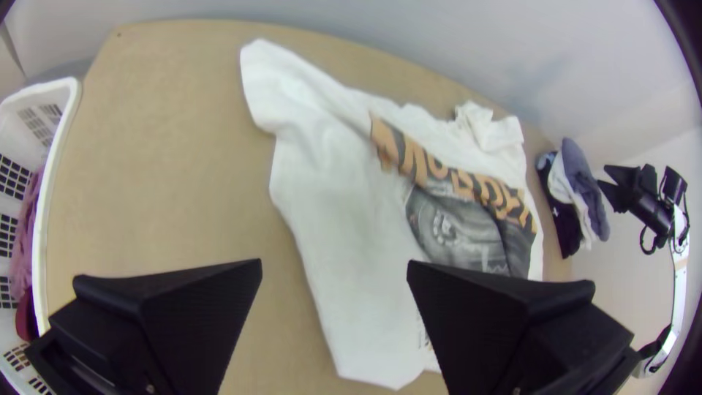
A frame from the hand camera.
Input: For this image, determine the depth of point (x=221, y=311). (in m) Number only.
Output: 0.072
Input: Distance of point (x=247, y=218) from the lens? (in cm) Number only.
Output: 25.4
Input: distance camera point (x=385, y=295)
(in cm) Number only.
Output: 27.6
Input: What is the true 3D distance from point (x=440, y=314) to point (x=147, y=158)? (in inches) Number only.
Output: 12.0
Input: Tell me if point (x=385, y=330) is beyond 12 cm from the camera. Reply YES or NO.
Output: YES
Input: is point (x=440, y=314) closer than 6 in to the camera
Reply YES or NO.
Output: YES
